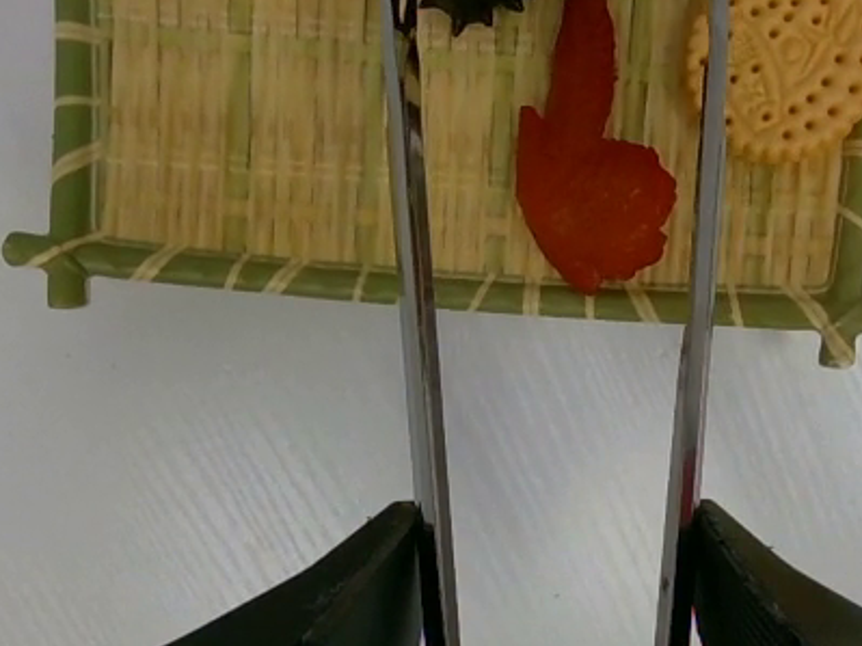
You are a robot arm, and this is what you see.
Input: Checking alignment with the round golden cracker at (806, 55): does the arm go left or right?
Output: Measured against the claw, the round golden cracker at (806, 55) lies right.
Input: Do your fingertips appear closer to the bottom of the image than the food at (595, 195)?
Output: Yes.
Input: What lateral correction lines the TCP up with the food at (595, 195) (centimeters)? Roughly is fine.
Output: The left-right offset of the food at (595, 195) with respect to the end effector is 1 cm to the right.
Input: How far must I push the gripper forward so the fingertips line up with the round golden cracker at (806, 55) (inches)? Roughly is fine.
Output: Along the tool axis, the round golden cracker at (806, 55) sits beyond the tool tip by 5 in.
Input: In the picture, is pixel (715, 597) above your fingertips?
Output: No.
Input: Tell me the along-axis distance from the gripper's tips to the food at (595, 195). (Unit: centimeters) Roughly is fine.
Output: The remaining forward travel before the fingers are even with the food at (595, 195) is 9 cm.
